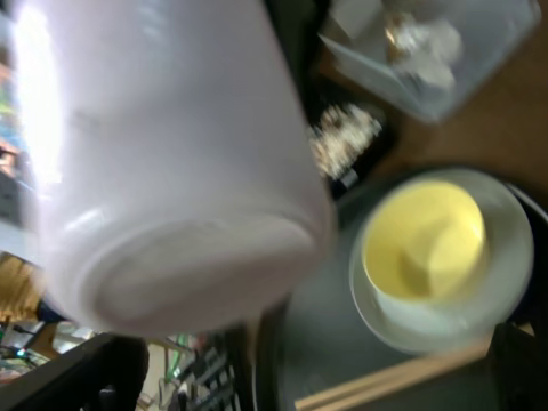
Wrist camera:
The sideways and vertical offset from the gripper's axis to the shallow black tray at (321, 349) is 0.4 centimeters to the right and 25.5 centimeters down.
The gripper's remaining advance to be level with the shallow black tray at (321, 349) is 24.4 centimeters.
